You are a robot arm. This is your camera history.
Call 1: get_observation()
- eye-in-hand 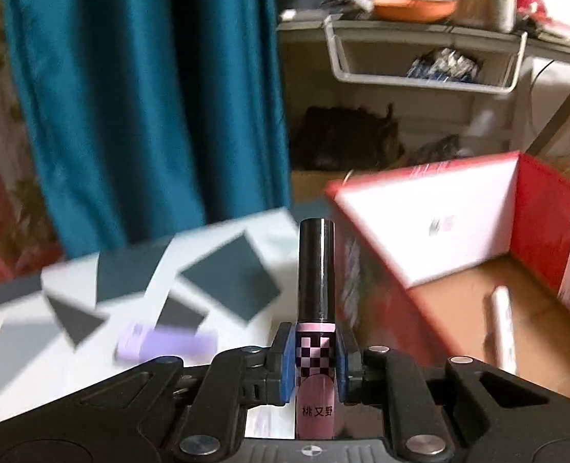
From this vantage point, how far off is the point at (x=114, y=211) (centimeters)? Roughly 48.7 centimeters from the viewpoint.
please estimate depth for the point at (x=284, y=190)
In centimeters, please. About 75.4 centimeters from the camera.
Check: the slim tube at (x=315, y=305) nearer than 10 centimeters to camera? Nope.
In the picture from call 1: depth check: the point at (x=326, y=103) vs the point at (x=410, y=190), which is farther The point at (x=326, y=103) is farther.
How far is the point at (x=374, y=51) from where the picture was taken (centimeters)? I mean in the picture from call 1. It's about 67.6 centimeters away.
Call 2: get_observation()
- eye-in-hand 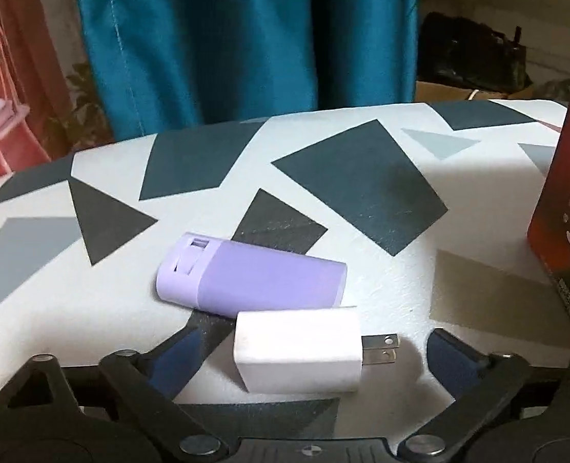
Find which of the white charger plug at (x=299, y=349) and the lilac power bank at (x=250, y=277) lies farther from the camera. The lilac power bank is more distant.
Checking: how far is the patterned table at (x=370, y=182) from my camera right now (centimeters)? Close to 25.6 centimeters.
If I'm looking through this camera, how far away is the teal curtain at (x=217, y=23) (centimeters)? I'd say 29.8 centimeters.
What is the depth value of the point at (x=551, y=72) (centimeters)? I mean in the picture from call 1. 93.8 centimeters from the camera.
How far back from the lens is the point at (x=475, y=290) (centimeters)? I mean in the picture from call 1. 35.1 centimeters or so.
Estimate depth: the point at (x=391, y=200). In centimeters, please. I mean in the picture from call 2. Somewhere near 23.9 centimeters.
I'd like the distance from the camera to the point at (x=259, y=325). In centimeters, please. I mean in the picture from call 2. Roughly 13.9 centimeters from the viewpoint.
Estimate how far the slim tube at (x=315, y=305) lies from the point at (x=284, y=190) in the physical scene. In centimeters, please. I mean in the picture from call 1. 62.3 centimeters or so.
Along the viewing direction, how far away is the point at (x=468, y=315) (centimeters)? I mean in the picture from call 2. 17.0 centimeters, roughly.
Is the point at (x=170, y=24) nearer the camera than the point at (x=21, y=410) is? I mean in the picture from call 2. Nope.
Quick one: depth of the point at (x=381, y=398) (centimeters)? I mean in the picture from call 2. Looks like 14.5 centimeters.
